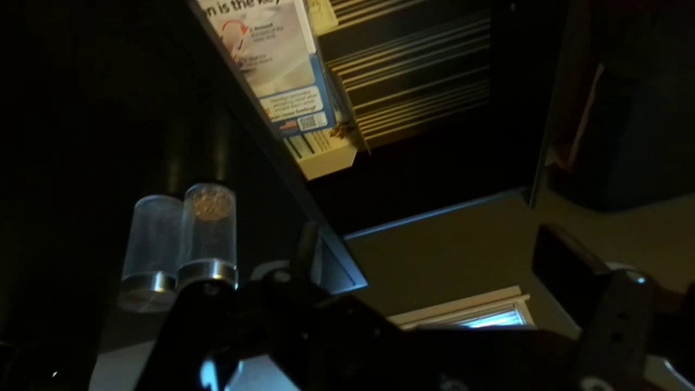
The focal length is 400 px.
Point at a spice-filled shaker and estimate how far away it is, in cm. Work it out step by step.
Pixel: (208, 233)
Edge pixels: (183, 235), (236, 235)
Size in the image = 236 - 183 = 53 px
Physical size ≈ 4.1 cm
Distance = focal length * physical size / size in the image = 400 * 4.1 / 53 = 30.9 cm
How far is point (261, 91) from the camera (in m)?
0.338
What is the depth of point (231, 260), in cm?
31.7
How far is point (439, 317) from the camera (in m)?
1.833
